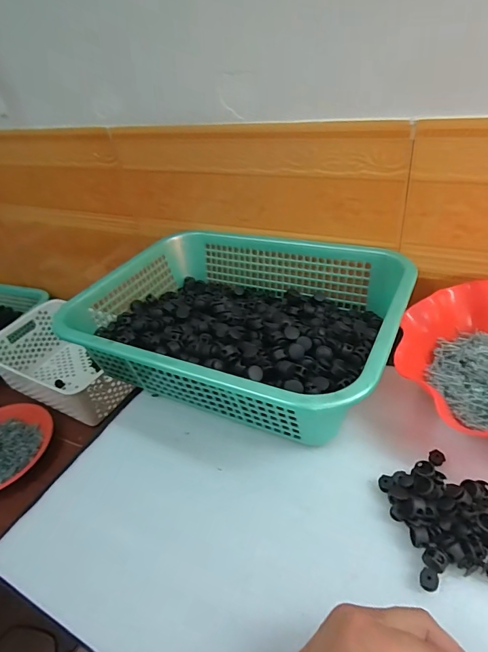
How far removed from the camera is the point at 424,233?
0.51 m

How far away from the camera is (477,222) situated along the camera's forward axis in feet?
1.56

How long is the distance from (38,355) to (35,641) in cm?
68.8

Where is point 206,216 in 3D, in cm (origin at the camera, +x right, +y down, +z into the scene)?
(-6.1, -17.8, 64.7)

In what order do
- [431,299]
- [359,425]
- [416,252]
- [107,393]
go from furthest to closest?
[107,393] → [416,252] → [431,299] → [359,425]

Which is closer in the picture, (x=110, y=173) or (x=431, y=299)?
(x=431, y=299)

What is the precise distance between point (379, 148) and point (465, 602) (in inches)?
17.54

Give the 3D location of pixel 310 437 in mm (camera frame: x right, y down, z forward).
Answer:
(66, 111, 397)

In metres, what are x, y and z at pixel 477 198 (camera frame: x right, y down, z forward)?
(0.270, -0.147, 0.461)

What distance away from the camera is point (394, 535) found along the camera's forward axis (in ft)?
1.11

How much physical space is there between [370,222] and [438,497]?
0.34 metres

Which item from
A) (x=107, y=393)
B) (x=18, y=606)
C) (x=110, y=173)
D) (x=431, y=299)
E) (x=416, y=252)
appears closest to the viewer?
(x=431, y=299)

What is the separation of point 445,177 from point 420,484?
33.9cm

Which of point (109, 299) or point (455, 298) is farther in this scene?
point (109, 299)

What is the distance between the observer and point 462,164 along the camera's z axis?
17.60 inches

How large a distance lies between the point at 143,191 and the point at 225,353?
0.39m

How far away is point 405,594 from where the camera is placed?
303 millimetres

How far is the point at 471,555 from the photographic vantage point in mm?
302

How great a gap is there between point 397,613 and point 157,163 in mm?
593

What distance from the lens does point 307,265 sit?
0.59 m

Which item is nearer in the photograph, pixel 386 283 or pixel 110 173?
pixel 386 283

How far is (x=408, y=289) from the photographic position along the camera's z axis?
0.44 m

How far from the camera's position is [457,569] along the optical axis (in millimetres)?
306
